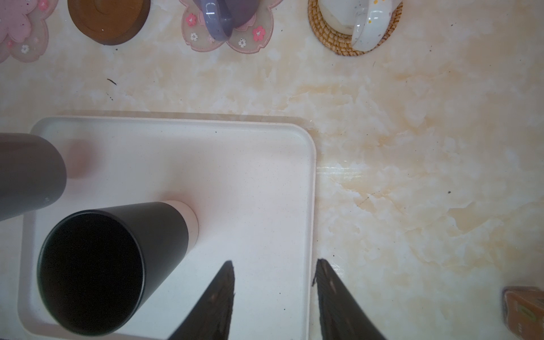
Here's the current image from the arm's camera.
**Question:** To switch this shot from landscape to portrait, suppose you rotate it a quarter turn to the left, counterclockwise. Would the black cup at (102, 279) then sit above or below the speckled white mug at (359, 18)?
**Answer:** below

**Question:** True or false: from the camera, it is false that the black cup at (102, 279) is right of the speckled white mug at (359, 18)?
**Answer:** true

**Question:** Sliding a ruler held flat across the picture from its top edge downward, which of the speckled white mug at (359, 18) or the black cup at (102, 279) does the ruler reach first?
**Answer:** the speckled white mug

